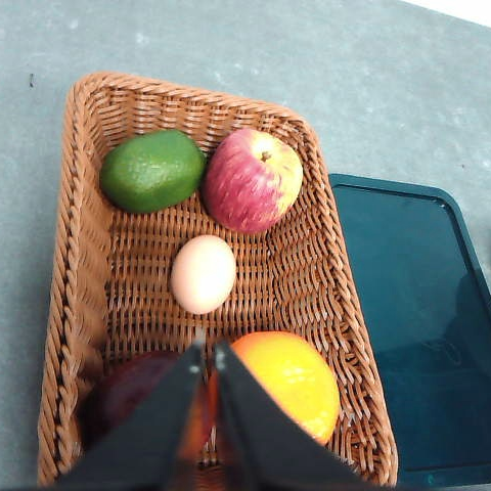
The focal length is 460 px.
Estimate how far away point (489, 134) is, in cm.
58.7
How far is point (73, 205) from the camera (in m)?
0.285
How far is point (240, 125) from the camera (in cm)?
38.3
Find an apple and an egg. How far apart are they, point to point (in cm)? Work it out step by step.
Apple: pixel (254, 179), depth ≈ 32.1 cm
Egg: pixel (204, 273), depth ≈ 30.9 cm
Difference across the image ≈ 7.3 cm
Depth difference = 32.1 − 30.9 = 1.2 cm
Distance = √(difference across the image² + depth difference²) = √(7.3² + 1.2²) = 7.4 cm
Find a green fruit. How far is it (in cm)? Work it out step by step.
Location: (151, 173)
Edge pixels: (101, 188), (202, 154)
Size in pixels = √((202 − 101)² + (188 − 154)²) = 107 px
Real size ≈ 7.7 cm
Depth = focal length × real size ÷ size in pixels = 460 × 7.7 ÷ 107 = 33.1 cm
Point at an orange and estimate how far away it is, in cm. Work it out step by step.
Location: (283, 362)
Edge pixels: (260, 333), (334, 424)
Size in pixels = √((334 − 260)² + (424 − 333)²) = 117 px
Real size ≈ 6.6 cm
Depth = focal length × real size ÷ size in pixels = 460 × 6.6 ÷ 117 = 25.9 cm
